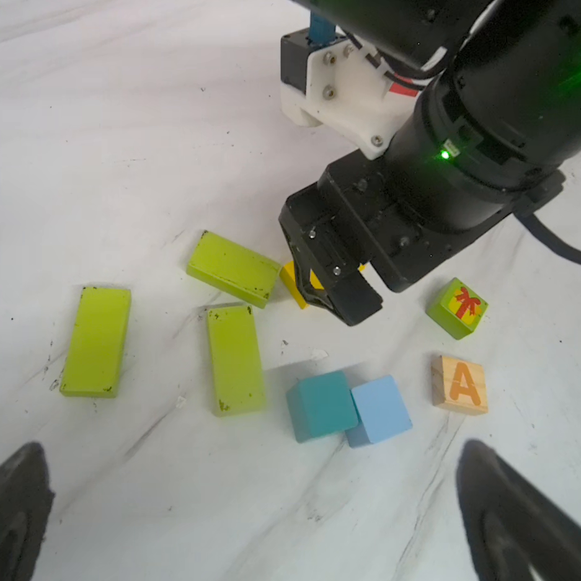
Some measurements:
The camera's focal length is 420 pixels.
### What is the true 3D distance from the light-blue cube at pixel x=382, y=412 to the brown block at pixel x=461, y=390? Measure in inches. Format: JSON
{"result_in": 2.7}

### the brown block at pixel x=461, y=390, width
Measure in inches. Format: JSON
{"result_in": 1.4}

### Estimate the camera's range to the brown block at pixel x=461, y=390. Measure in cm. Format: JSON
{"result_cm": 27.5}

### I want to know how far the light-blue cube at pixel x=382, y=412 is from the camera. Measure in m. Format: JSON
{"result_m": 0.244}

